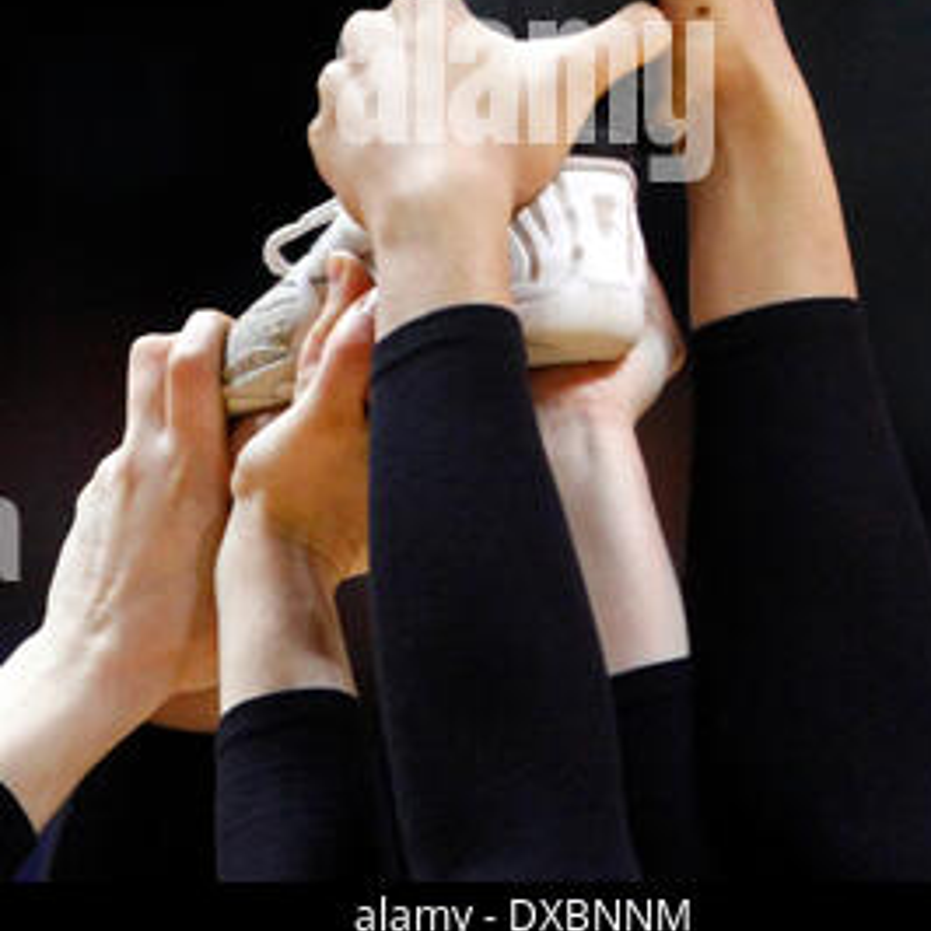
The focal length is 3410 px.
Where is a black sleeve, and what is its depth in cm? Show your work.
Position in the image: (820, 617)
Opposite edges: (771, 309), (862, 876)
Size in pixels = √((862 - 771)² + (876 - 309)²) = 574 px
True size ≈ 23.2 cm
Distance from the camera = focal length · true size / size in pixels = 3410 · 23.2 / 574 = 137.8 cm
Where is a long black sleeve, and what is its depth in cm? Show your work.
Position in the image: (484, 621)
Opposite edges: (435, 313), (526, 880)
Size in pixels = √((526 - 435)² + (880 - 313)²) = 574 px
True size ≈ 21.0 cm
Distance from the camera = focal length · true size / size in pixels = 3410 · 21.0 / 574 = 124.8 cm
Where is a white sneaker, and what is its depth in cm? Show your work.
Position in the image: (544, 281)
Opposite edges: (232, 330), (642, 246)
Size in pixels = √((642 - 232)² + (330 - 246)²) = 419 px
True size ≈ 17.2 cm
Distance from the camera = focal length · true size / size in pixels = 3410 · 17.2 / 419 = 140.0 cm
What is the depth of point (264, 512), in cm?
144.1
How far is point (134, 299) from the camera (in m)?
1.80
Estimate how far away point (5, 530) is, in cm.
175.2
